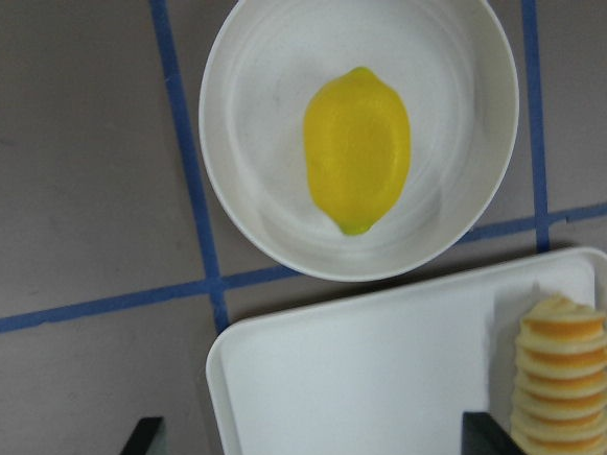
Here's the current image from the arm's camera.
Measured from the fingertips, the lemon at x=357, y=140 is 149 mm away.
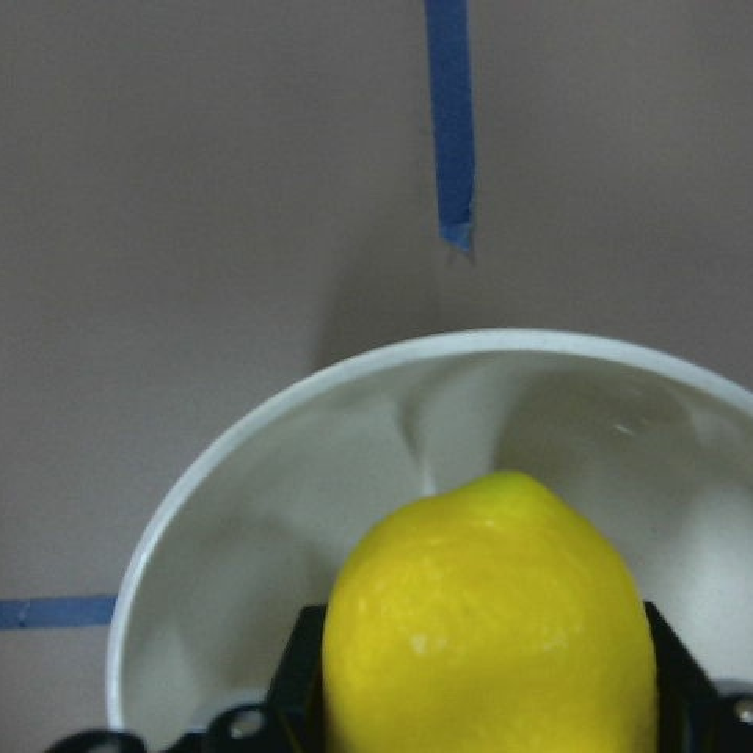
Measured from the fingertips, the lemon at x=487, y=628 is 40 mm away.
